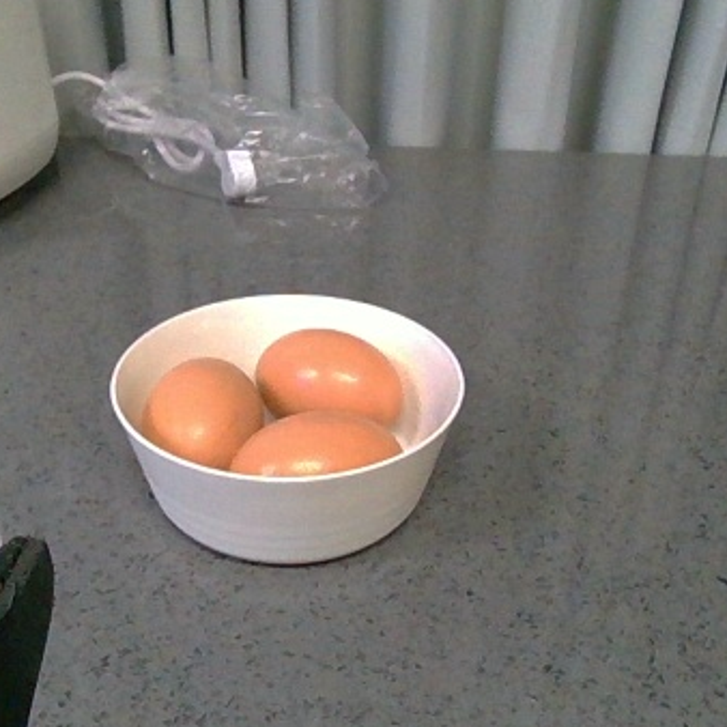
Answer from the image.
Operator: Pick the bigger one in real life: the egg seen at 306,444 or the white bowl seen at 244,515.
Robot: white bowl
Operator: To be horizontally centred in the wrist-camera photo, does the white bowl seen at 244,515 need to move right or left?
Robot: right
